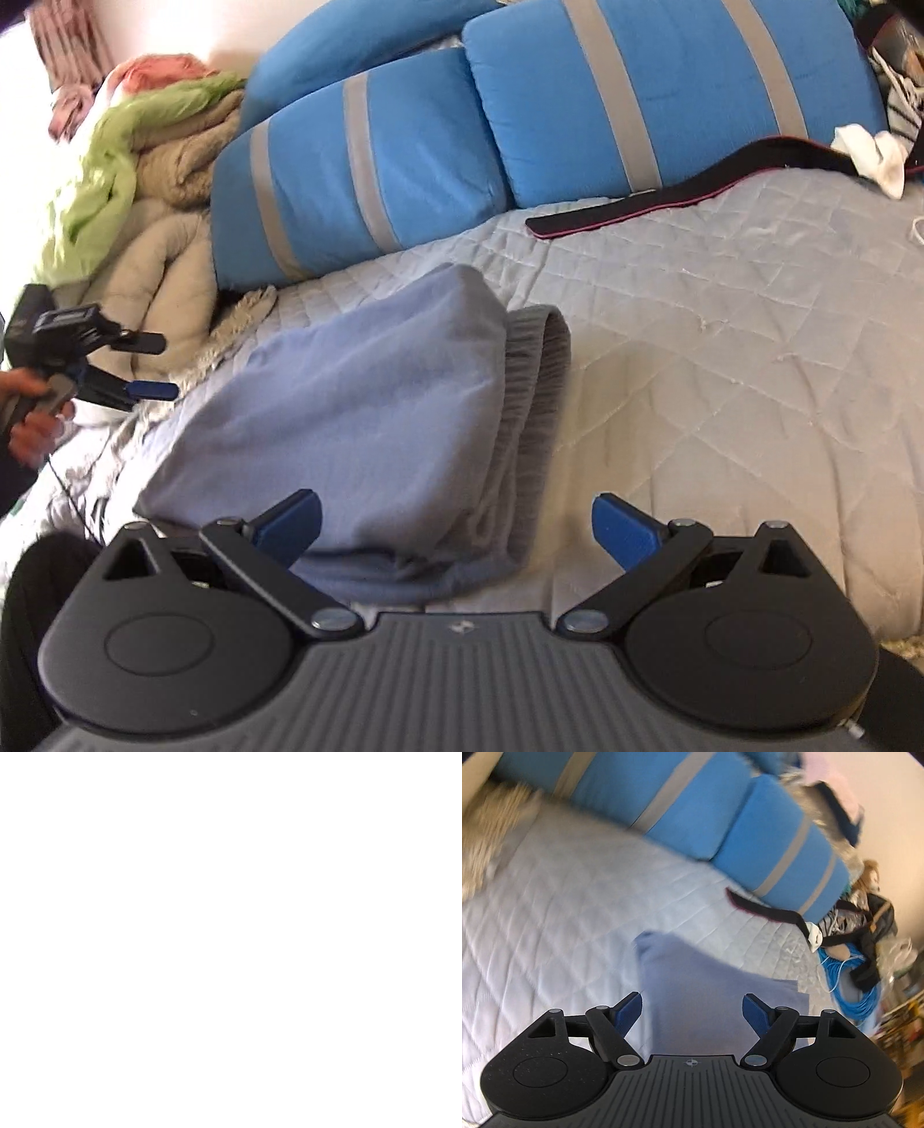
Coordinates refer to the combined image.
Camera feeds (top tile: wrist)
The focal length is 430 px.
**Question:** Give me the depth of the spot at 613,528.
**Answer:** Maybe 10.8cm.

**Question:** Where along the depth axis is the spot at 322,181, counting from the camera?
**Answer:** Depth: 61.3cm.

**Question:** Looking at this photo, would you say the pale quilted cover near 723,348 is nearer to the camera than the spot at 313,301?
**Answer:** yes

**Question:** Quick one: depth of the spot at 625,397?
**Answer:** Roughly 21.9cm from the viewpoint.

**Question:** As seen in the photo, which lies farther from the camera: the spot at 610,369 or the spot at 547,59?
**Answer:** The spot at 547,59 lies farther out.

